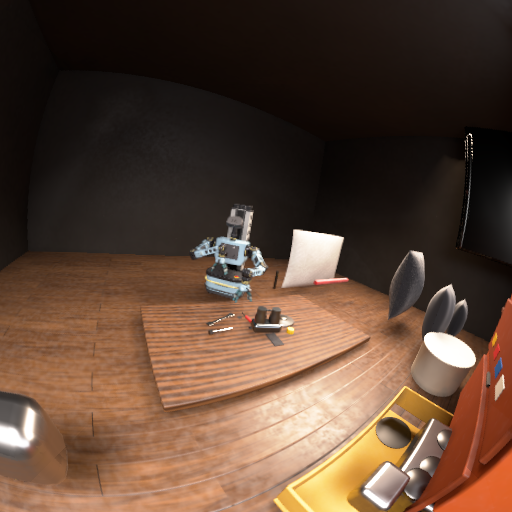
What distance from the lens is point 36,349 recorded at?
0.763 meters

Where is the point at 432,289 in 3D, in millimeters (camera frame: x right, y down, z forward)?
(2666, 506, 2540)

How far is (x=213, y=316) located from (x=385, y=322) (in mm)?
1920

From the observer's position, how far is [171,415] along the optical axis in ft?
2.535

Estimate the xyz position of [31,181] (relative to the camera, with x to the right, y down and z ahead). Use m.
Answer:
(-3.214, -1.067, 1.820)

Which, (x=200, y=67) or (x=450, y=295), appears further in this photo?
(x=200, y=67)

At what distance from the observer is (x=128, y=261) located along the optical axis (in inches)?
105.14

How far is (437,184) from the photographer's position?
2.436 m

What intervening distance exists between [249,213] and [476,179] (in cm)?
299.5

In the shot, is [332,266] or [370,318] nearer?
[370,318]

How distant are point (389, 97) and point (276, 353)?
3185mm

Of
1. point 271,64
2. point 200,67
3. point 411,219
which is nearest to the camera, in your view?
point 271,64

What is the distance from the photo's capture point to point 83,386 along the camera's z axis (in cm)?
72.5

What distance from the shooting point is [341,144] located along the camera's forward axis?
13.139 ft

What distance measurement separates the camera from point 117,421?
0.632m

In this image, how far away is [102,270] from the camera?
216.8 cm

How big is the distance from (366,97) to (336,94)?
0.426m

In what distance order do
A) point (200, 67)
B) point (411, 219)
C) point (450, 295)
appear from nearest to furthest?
1. point (450, 295)
2. point (200, 67)
3. point (411, 219)

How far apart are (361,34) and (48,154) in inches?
158.10

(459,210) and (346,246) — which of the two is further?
(346,246)

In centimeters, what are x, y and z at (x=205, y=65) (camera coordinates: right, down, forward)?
(-66.5, -250.8, 206.7)

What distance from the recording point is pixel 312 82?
86.23 inches

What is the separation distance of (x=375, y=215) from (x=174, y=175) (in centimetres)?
342.1
